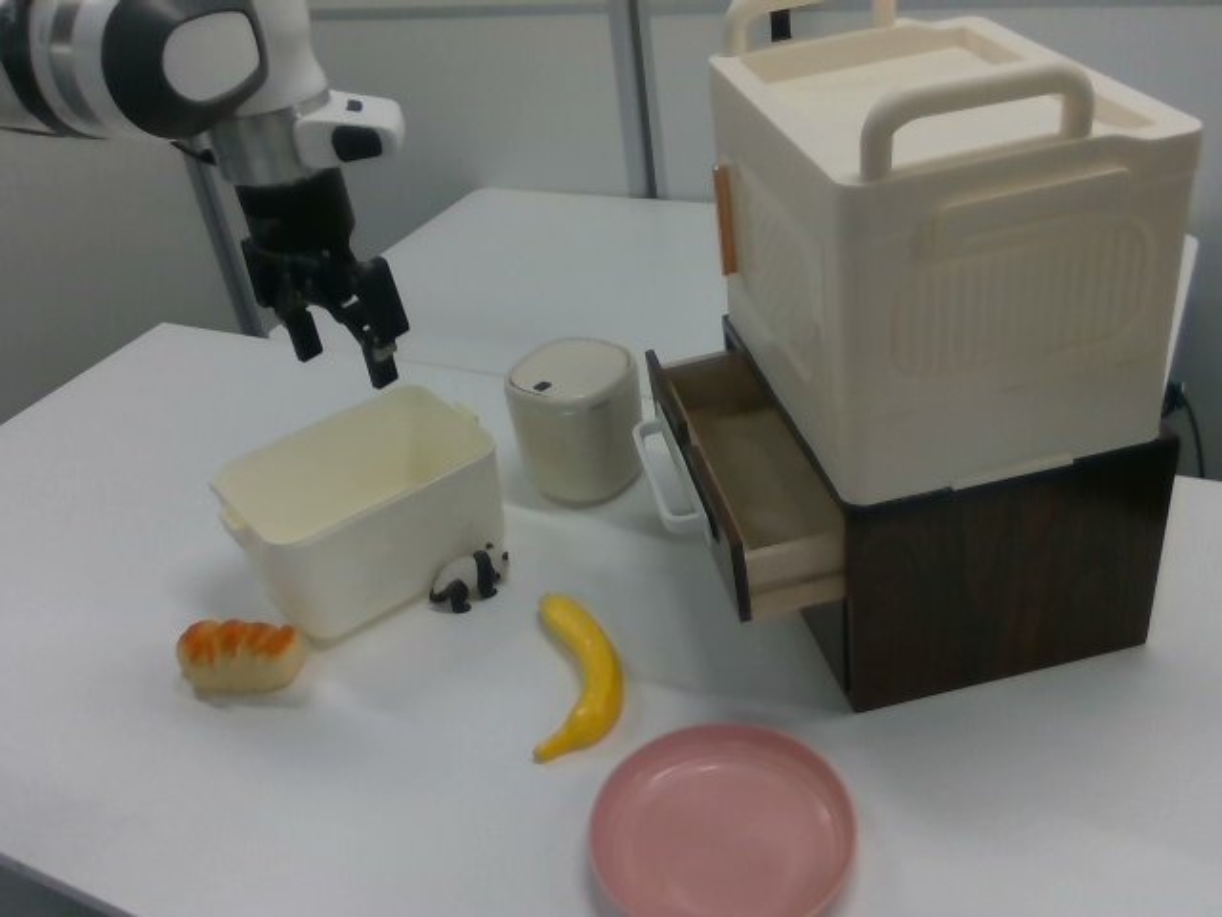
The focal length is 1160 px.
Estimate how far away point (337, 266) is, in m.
0.830
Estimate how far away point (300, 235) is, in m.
0.810
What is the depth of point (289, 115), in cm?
76.3
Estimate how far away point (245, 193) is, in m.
0.810
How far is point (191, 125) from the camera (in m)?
0.696
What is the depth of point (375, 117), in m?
0.784
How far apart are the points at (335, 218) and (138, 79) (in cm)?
18.3
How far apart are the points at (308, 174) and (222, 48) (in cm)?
12.6
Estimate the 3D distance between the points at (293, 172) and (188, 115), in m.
0.102
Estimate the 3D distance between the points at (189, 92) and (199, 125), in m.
0.028
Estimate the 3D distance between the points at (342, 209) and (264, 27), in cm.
13.7
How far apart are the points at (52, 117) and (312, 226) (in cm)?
17.4
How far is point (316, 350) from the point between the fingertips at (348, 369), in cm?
4.4
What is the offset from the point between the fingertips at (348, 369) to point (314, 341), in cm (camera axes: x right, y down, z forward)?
-3.3, -2.5, 2.1
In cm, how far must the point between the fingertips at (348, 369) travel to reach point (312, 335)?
4.8
